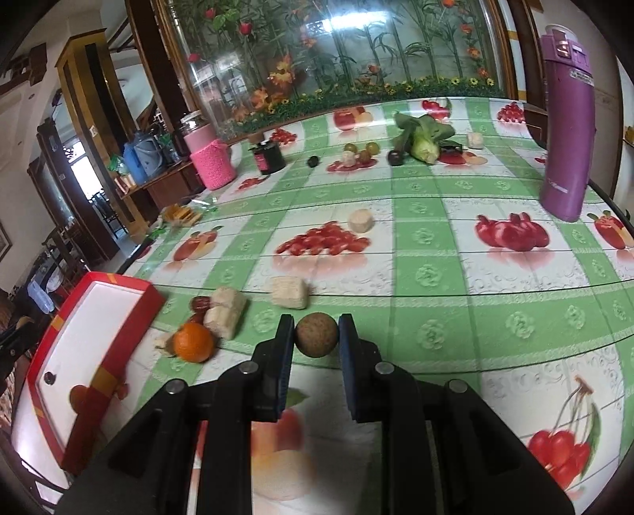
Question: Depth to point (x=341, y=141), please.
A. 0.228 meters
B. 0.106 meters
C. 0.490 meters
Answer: C.

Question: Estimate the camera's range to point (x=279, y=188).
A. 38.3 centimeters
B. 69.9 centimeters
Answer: A.

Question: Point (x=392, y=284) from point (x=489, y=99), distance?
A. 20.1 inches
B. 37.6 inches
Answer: A.

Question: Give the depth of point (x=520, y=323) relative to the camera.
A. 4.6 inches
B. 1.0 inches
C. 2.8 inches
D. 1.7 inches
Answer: A.

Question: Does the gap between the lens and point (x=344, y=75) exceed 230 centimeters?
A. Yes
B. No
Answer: B.

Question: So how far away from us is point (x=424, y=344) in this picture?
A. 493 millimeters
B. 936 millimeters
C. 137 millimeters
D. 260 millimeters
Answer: C.

